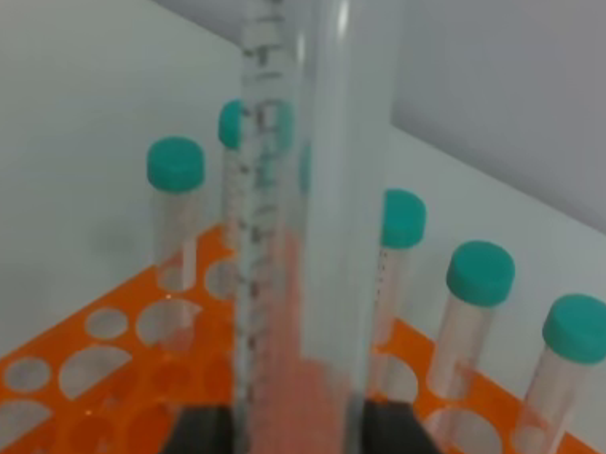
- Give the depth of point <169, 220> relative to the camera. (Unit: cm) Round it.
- The camera is 38cm from point <169, 220>.
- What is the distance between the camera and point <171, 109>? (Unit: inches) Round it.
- Roughly 22in.
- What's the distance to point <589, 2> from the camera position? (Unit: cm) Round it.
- That's 47cm.
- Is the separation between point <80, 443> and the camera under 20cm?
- no
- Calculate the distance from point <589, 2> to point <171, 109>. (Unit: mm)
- It comes to 237mm.
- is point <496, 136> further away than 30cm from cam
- yes
